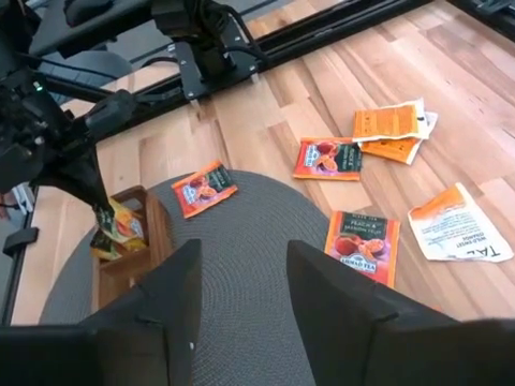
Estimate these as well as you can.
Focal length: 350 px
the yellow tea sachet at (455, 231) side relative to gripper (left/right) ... right
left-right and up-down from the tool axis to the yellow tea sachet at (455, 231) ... right by 21 centimeters and down by 9 centimeters
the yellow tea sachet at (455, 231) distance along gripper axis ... 19 centimeters
